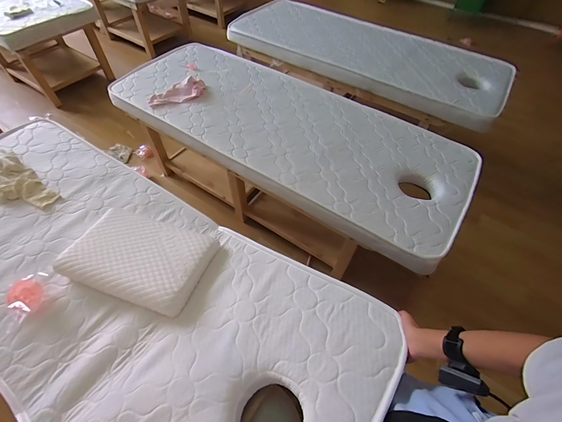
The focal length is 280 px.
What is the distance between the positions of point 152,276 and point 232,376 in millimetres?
367

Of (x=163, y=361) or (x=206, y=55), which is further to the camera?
(x=206, y=55)

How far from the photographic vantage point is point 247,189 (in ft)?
5.320

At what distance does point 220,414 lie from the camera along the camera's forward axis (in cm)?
61.2

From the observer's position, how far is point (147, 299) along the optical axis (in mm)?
786

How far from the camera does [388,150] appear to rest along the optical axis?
137.2cm

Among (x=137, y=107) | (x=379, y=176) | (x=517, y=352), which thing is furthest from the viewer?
(x=137, y=107)

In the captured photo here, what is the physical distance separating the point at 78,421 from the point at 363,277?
141.2 centimetres

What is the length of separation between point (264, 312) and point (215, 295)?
17.0 centimetres

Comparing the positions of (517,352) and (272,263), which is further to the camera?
(272,263)

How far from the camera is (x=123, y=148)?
2.220 m

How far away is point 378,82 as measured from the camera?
183.9 cm

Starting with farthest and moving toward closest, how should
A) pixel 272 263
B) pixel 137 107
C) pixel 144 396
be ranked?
pixel 137 107, pixel 272 263, pixel 144 396

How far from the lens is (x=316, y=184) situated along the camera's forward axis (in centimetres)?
119.8

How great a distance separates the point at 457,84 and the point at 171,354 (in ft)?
7.479

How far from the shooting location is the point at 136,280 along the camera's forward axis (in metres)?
0.822

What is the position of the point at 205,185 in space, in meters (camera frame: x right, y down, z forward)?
(-0.492, -0.165, 1.847)

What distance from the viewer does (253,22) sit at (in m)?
2.168

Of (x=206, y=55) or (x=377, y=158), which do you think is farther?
(x=206, y=55)

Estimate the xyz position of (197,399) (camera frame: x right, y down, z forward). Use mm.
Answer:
(-188, 425, 642)

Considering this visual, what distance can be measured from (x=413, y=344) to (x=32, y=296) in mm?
1032

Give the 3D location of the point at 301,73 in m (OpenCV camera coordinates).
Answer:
(0.145, -1.001, 2.067)

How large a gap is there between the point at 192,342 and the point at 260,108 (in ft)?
3.877
